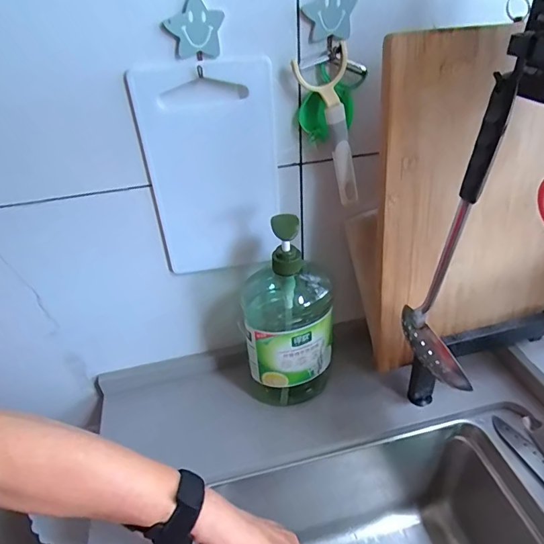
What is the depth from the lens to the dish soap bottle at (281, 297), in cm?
55.6
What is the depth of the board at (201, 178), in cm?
50.6
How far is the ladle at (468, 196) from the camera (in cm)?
40.5
